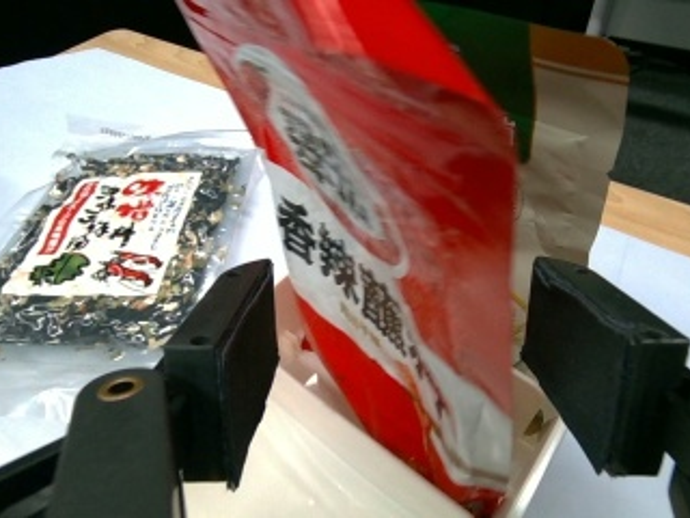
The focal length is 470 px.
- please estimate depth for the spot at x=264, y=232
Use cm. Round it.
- About 34 centimetres.
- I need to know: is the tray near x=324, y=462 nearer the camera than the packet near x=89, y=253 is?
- yes
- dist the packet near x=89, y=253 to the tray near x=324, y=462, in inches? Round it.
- ~8 inches
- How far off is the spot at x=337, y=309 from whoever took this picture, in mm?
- The spot at x=337, y=309 sits about 169 millimetres away.
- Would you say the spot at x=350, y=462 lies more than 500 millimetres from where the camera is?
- no
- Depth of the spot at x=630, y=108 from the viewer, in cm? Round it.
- It's about 153 centimetres away.
